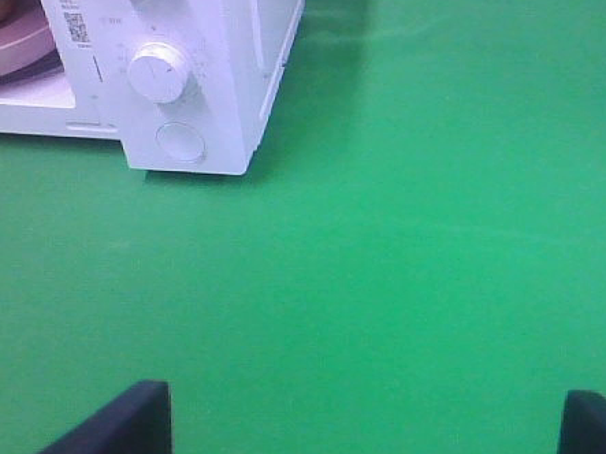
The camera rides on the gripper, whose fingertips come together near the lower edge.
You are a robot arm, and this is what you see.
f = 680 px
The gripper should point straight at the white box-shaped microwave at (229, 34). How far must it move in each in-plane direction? left: 8.8 cm, up: 4.7 cm
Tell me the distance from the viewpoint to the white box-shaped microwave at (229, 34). 45.8 cm
